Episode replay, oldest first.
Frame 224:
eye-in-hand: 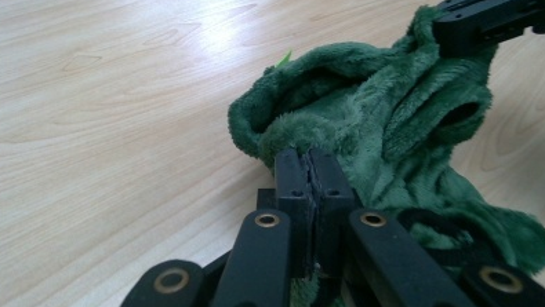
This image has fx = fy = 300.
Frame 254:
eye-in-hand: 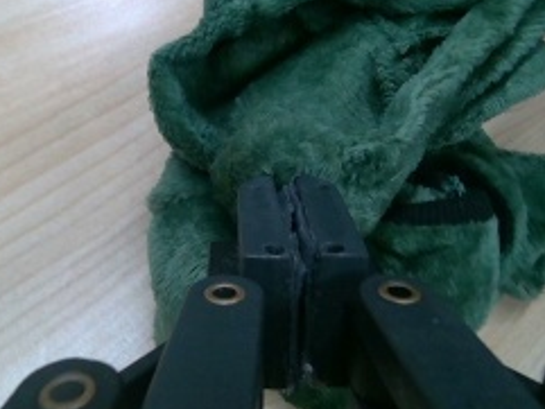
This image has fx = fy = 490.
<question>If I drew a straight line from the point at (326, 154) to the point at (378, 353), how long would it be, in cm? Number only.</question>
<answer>5.4</answer>
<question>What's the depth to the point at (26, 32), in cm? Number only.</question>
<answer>21.7</answer>
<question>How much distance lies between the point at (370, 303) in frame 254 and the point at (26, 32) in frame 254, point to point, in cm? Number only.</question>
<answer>21.6</answer>
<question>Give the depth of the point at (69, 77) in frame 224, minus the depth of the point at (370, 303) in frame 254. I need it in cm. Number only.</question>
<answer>17.0</answer>
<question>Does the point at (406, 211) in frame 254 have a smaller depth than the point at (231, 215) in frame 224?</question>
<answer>yep</answer>
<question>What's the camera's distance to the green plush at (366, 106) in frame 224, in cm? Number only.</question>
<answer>12.7</answer>
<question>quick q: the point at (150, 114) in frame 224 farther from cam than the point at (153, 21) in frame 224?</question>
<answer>nope</answer>
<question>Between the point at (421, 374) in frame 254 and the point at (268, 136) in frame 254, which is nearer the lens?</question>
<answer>point at (421, 374) in frame 254</answer>
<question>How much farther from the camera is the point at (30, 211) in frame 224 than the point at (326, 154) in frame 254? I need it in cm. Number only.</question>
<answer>6.8</answer>
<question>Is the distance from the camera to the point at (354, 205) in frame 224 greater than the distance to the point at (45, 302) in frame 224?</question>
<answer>nope</answer>
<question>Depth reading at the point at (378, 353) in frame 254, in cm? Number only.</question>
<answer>6.7</answer>
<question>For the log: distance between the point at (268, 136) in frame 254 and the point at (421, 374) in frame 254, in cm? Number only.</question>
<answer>6.6</answer>
